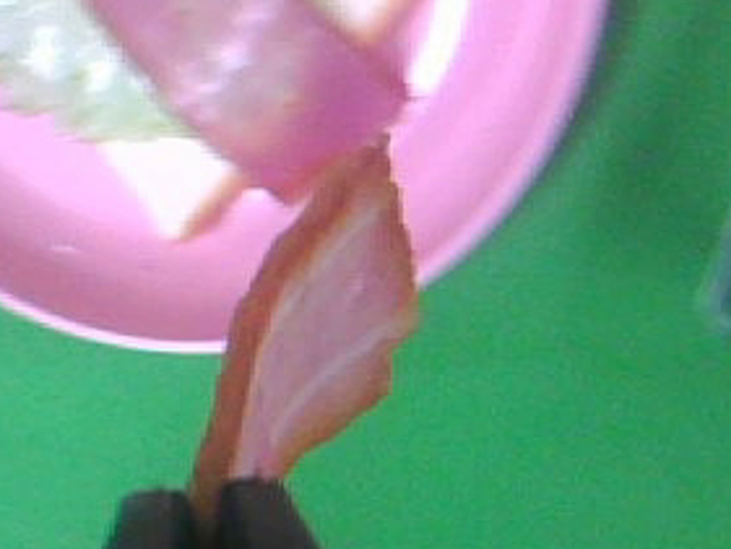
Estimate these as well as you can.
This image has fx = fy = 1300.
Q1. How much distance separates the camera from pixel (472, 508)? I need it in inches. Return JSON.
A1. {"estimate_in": 13.3}

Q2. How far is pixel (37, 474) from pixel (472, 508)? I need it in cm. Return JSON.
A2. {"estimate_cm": 12.2}

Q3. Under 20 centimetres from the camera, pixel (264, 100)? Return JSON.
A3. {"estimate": false}

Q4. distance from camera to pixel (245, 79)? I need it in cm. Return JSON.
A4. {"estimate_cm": 29.1}

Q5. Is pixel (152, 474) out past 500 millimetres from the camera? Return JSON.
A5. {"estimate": false}

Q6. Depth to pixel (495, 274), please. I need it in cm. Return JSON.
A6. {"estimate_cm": 32.4}

